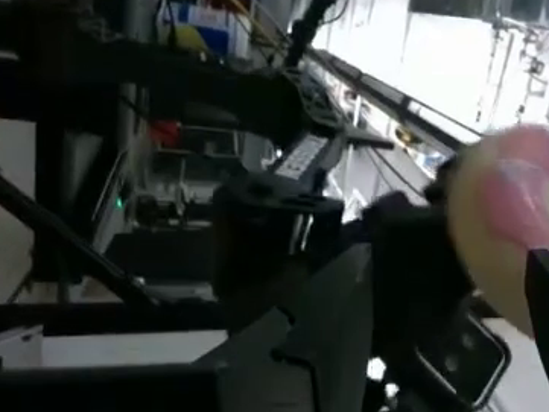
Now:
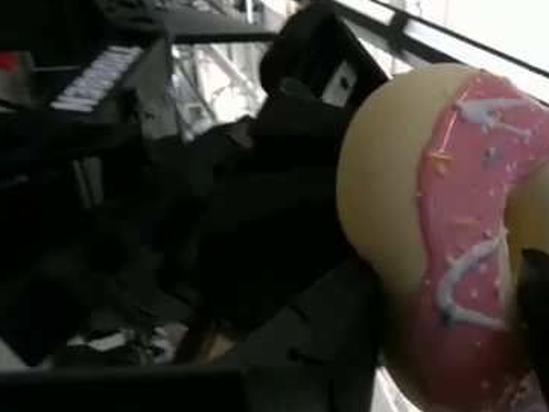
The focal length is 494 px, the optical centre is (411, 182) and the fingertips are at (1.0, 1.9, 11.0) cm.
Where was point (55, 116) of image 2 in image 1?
[278, 179]
